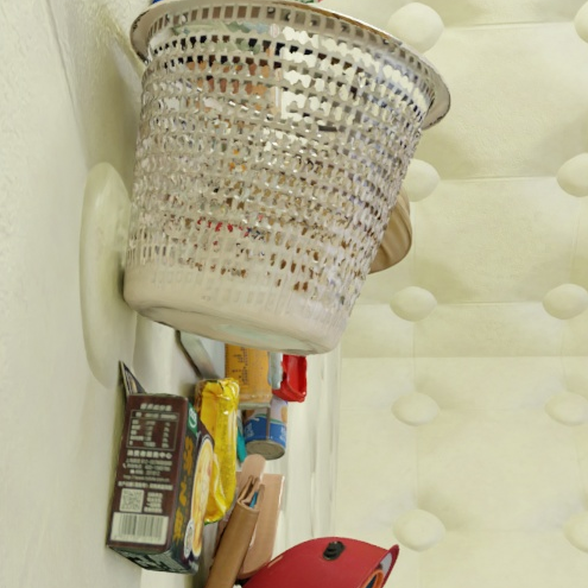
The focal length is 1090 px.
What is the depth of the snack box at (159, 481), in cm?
75.6
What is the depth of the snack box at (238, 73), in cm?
101.6
